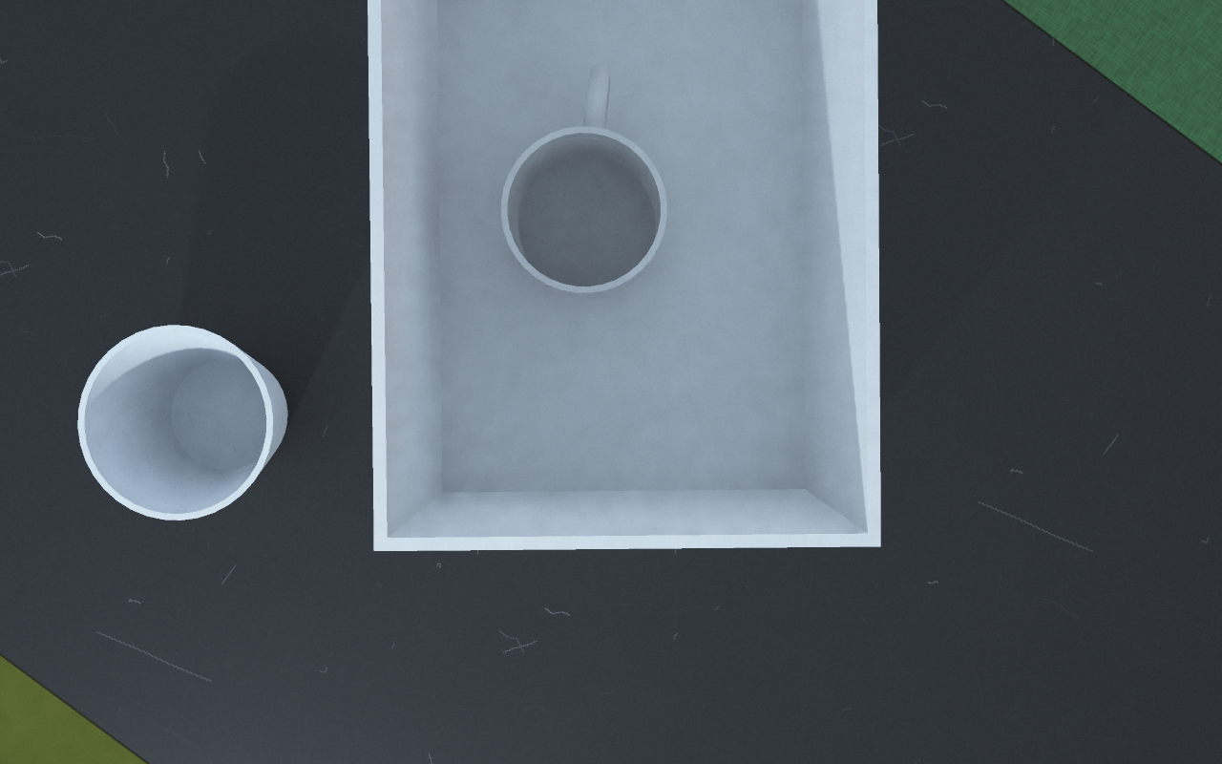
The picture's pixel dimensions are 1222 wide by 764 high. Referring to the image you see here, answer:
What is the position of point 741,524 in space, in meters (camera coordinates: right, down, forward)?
(0.054, 0.060, 0.702)

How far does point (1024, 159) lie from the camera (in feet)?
2.889

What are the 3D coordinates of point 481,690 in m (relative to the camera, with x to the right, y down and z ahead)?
(-0.068, 0.163, 0.886)

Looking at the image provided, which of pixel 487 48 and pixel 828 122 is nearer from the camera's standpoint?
pixel 828 122

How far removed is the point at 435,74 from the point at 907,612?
37.3 centimetres

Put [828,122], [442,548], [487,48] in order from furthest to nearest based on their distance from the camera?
1. [487,48]
2. [828,122]
3. [442,548]

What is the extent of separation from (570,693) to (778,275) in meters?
0.245

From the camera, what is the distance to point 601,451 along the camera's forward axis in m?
0.880

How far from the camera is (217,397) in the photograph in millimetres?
879

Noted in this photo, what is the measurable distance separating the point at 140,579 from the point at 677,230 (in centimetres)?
33.6

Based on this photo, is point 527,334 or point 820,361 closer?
point 820,361

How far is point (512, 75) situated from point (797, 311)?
19.3cm

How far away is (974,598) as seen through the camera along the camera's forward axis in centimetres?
88.4

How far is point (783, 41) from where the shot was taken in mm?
877

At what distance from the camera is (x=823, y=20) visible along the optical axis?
78.6cm

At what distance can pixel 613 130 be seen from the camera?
87.7 centimetres

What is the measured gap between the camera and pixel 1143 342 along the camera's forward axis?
882 mm
